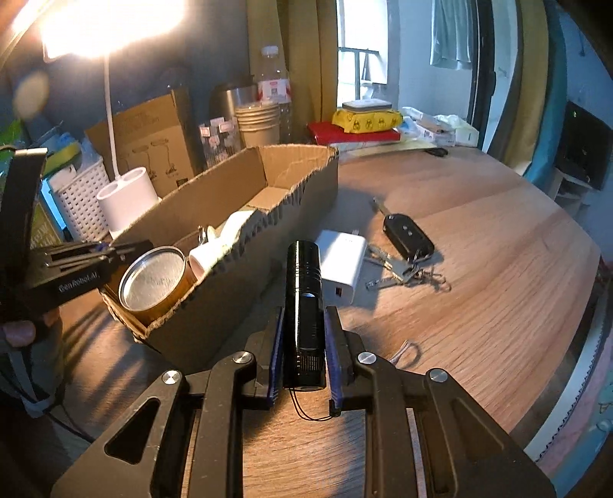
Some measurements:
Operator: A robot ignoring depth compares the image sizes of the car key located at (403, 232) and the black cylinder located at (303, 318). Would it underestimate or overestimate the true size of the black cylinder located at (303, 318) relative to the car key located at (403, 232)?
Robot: overestimate
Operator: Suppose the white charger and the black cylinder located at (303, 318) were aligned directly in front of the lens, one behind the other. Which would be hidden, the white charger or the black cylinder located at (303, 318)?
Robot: the white charger
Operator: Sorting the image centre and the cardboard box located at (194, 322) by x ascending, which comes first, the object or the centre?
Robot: the object
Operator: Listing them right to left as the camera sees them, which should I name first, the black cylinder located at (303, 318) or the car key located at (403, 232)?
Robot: the car key
